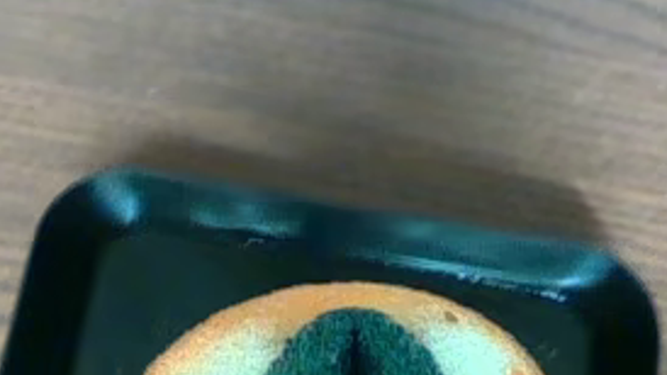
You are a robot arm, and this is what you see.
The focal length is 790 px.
The distance between the lens and the point at (x=604, y=339) is 0.26 m.
The camera is separated from the point at (x=251, y=329) by 0.08 m.
Between the point at (x=602, y=113) and the point at (x=251, y=327), the one that comes first in depth is the point at (x=251, y=327).
